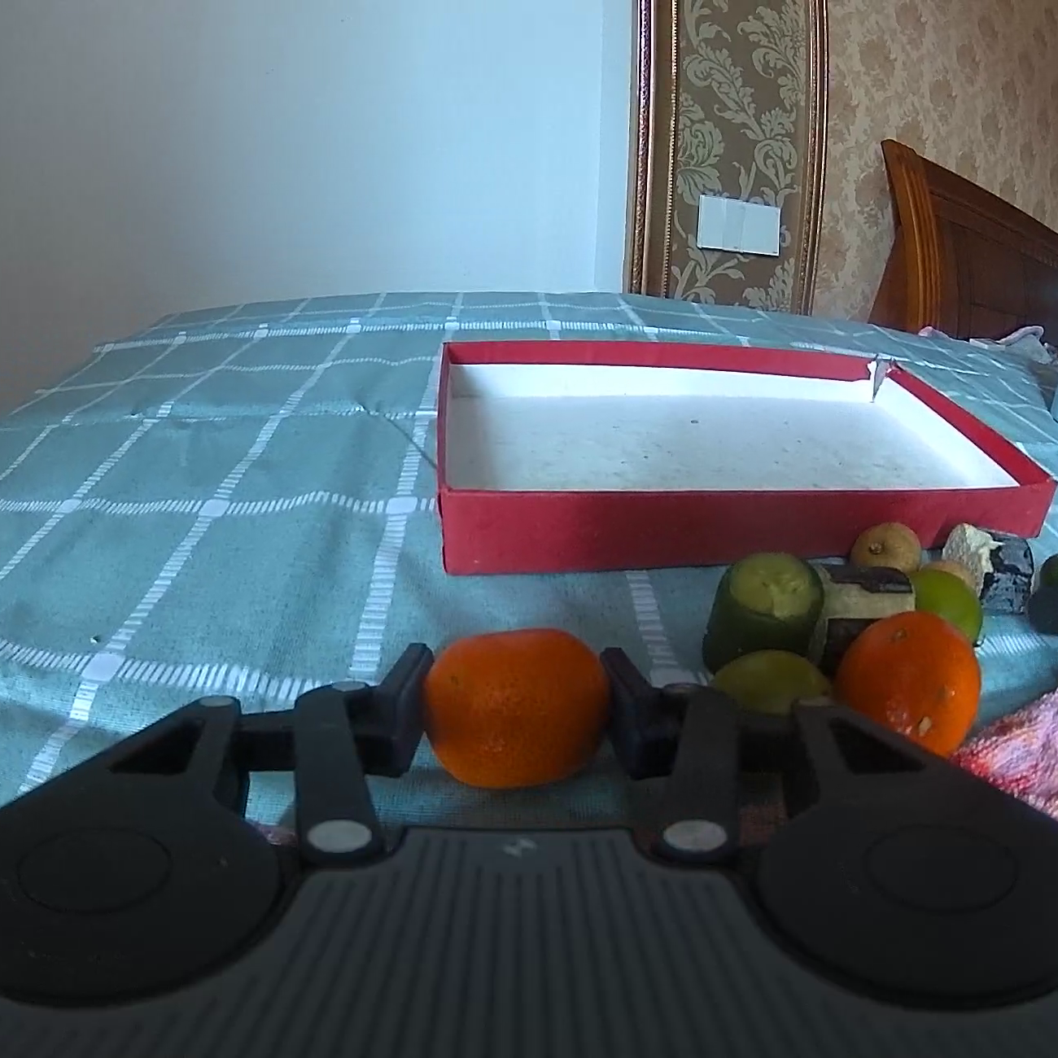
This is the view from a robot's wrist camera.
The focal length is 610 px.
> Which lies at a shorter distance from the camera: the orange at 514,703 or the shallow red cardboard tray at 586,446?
I'd say the orange.
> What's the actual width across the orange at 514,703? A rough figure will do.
Around 0.04 metres, I'd say.
